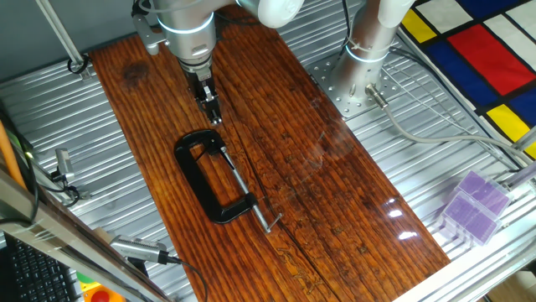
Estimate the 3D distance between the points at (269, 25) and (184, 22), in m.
0.145
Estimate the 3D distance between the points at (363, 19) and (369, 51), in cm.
9.7
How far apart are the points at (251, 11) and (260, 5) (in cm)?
2.9
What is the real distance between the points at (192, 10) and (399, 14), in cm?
55.1
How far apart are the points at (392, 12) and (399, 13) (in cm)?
3.0
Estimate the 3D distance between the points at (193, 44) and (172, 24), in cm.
5.6
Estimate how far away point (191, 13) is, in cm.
64.9
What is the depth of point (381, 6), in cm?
90.1
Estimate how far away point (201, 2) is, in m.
0.643
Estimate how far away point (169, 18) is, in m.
0.655
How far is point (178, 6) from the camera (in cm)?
63.0
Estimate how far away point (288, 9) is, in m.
0.644
